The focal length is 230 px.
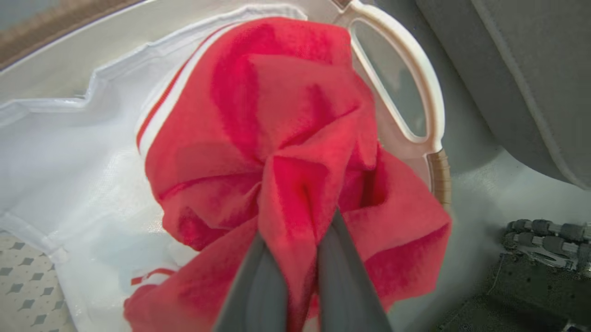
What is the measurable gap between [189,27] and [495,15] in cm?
29.2

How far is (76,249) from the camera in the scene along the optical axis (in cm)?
16.6

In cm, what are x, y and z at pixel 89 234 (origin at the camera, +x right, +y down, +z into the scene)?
(-16.6, 6.0, 17.2)

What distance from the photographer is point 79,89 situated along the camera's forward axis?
0.431 ft

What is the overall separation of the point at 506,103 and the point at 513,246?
0.228 meters

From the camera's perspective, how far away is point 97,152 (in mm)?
160

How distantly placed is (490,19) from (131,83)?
0.340m

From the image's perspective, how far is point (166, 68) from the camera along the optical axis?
16.2 cm

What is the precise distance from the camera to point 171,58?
158 mm

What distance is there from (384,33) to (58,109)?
0.207 meters

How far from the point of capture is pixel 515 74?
0.238 m

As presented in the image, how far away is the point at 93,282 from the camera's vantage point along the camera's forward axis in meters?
0.166

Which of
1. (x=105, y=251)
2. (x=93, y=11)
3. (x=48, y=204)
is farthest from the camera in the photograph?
(x=105, y=251)

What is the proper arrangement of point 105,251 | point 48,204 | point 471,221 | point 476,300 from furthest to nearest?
point 471,221
point 476,300
point 105,251
point 48,204

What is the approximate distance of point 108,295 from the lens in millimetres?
168

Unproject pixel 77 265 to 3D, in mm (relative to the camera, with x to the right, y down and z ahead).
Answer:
(-170, 83, 164)

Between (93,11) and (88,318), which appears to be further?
(88,318)

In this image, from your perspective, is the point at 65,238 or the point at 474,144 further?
the point at 474,144

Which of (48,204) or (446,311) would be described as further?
(446,311)

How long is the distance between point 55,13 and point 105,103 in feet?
0.185

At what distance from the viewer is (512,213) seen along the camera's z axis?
37.2cm

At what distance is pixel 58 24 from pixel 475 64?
1.272 ft

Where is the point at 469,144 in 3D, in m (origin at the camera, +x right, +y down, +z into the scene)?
(0.276, -0.024, 0.355)
